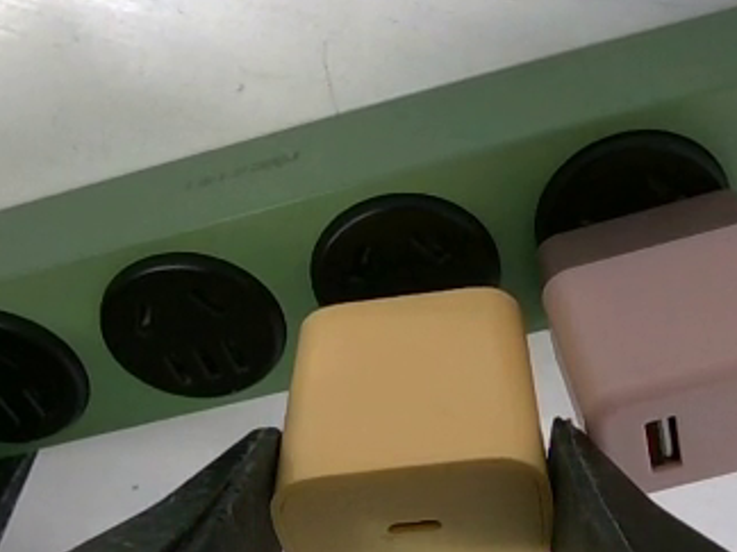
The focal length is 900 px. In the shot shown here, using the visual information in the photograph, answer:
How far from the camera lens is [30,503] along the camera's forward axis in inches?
10.35

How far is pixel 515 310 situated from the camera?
0.478 feet

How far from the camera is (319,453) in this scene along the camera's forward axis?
0.130 meters

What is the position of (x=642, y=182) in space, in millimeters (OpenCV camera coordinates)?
(49, -17, 157)

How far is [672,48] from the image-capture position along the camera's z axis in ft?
0.539

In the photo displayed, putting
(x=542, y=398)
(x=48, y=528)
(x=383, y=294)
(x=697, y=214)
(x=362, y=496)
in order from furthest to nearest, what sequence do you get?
(x=48, y=528) → (x=542, y=398) → (x=383, y=294) → (x=697, y=214) → (x=362, y=496)

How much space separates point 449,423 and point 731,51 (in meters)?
0.086

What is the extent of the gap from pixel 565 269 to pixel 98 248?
0.290ft

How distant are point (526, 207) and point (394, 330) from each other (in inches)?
1.51

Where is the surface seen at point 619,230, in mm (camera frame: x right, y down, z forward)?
(44, -8, 155)

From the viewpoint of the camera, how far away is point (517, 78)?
17.4 cm

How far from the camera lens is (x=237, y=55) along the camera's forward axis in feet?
0.590

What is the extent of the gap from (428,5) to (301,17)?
24 mm

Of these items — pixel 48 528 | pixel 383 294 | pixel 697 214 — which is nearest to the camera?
pixel 697 214

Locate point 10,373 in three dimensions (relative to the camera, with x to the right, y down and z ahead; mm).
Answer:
(-74, 20, 191)

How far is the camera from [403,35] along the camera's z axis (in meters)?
0.176

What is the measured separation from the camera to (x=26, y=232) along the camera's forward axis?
19.0cm

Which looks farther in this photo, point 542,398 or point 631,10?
point 542,398

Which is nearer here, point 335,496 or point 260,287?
point 335,496

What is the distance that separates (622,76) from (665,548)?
100 mm

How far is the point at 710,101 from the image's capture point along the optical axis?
151mm

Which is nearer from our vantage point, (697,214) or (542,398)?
(697,214)
